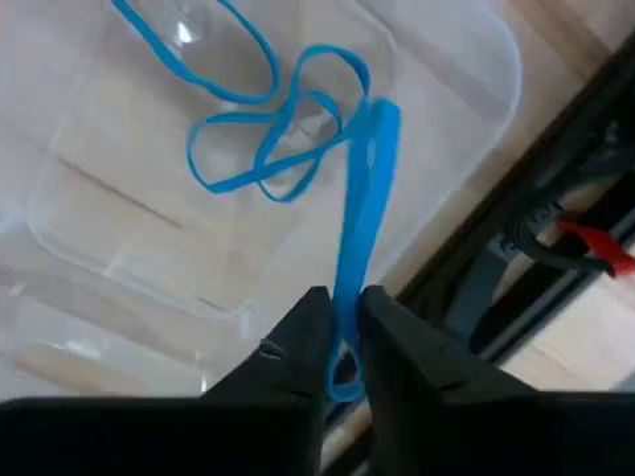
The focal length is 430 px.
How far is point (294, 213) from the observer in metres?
0.22

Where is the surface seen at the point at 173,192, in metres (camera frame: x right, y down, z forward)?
(-0.071, -0.023, 0.211)

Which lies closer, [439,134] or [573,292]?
[439,134]

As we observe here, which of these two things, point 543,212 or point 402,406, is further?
point 543,212

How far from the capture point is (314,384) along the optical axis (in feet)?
0.20

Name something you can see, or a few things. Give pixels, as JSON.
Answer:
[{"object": "blue rubber band", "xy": [355, 225]}]

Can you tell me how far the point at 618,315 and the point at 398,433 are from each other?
0.803ft

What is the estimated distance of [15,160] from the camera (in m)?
0.20

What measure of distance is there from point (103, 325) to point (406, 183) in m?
0.19

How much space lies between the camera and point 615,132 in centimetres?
19.5

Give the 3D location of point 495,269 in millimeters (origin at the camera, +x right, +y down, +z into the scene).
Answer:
(92, 16, 225)

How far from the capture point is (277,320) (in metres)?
0.26

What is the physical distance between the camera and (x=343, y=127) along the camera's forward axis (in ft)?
0.66

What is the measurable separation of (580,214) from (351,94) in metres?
0.13

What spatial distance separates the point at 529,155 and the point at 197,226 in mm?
169

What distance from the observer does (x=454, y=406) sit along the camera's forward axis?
0.06m

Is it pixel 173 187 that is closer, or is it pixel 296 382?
pixel 296 382

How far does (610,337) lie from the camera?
265 mm
